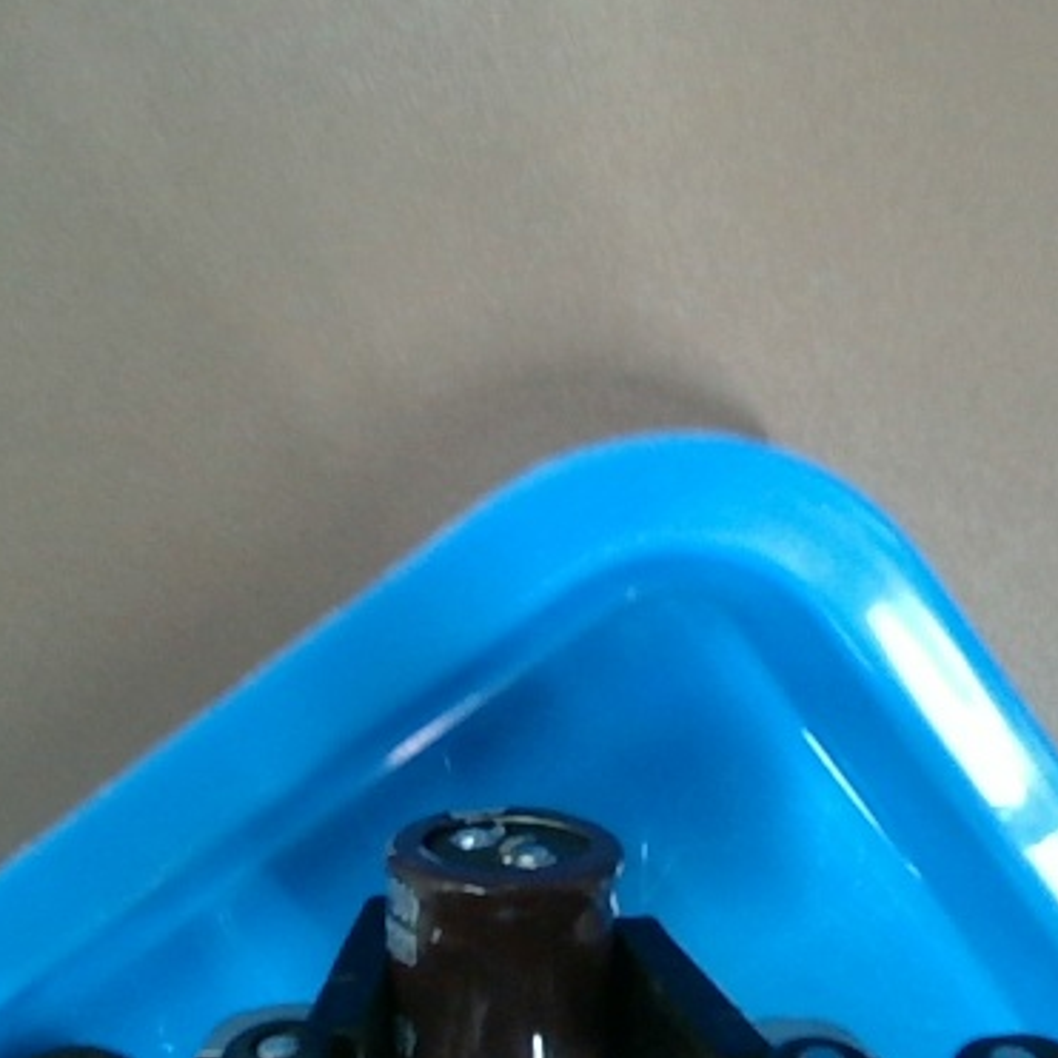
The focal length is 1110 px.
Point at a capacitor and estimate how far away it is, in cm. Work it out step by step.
Pixel: (500, 896)
Endpoints: (394, 1032), (600, 1032)
Apparent size = 600 - 394 = 206 px
Real size ≈ 2.5 cm
Distance from the camera = focal length * real size / apparent size = 1110 * 2.5 / 206 = 13.5 cm
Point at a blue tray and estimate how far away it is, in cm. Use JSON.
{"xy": [677, 640], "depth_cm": 16.1}
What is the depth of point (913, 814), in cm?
15.3
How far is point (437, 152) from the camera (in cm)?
15.4
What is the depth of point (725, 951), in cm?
17.0
